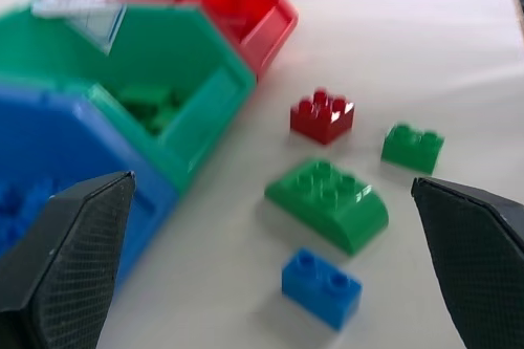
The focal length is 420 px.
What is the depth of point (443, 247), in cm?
8.8
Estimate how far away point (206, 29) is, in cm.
28.6
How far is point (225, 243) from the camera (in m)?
0.222
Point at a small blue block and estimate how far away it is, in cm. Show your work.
Position in the image: (312, 282)
Opposite edges: (286, 265), (354, 311)
Size in pixels = √((354 - 286)² + (311 - 265)²) = 82 px
Physical size ≈ 3.4 cm
Depth = focal length · physical size / size in pixels = 420 · 3.4 / 82 = 17.4 cm
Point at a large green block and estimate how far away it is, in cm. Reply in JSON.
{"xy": [154, 108], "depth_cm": 27.9}
